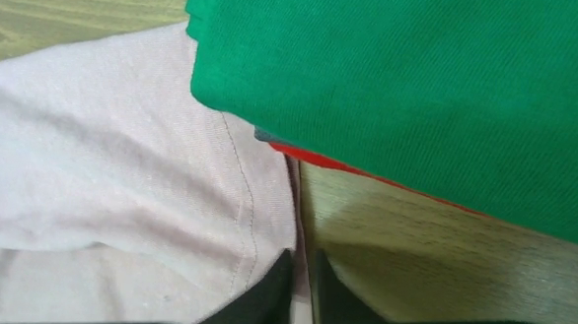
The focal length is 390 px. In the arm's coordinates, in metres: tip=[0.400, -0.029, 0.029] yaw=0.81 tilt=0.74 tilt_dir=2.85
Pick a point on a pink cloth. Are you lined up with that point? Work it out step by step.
Pink cloth: pixel (148, 208)
Going straight down, the gripper lands at: (316, 246)
Offset right in the picture ≈ -0.087 m
Offset up in the picture ≈ 0.009 m
Picture right, in the arm's axes = (cos(yaw), sin(yaw)) = (cos(0.81), sin(0.81)) = (0.689, 0.724)
Picture up, in the arm's axes = (-sin(yaw), cos(yaw)) = (-0.724, 0.689)
Move = offset right × picture right + offset up × picture up = -0.087 × (0.689, 0.724) + 0.009 × (-0.724, 0.689) = (-0.066, -0.057) m
Goal = tip + move = (0.400, -0.029) + (-0.066, -0.057) = (0.334, -0.086) m
Distance to move = √((-0.066)² + (-0.057)²) = 0.087 m
Lined up (within 0.02 m)? 0.087 ≥ 0.02, so no
